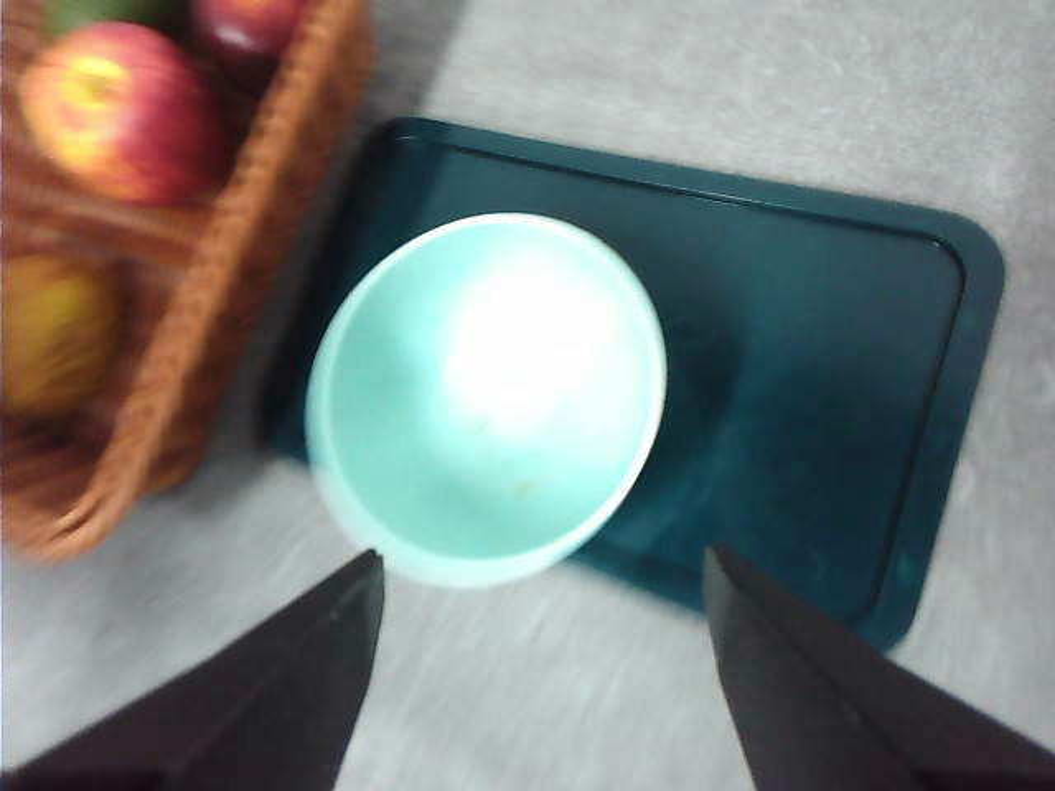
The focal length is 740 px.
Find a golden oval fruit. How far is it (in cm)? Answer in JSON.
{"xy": [58, 330], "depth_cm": 30.9}
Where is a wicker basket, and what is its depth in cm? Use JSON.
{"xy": [216, 330], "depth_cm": 30.4}
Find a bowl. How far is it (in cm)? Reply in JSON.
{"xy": [487, 397], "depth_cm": 30.4}
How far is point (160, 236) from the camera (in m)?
0.36
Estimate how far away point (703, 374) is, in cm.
28.1
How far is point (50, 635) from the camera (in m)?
0.34
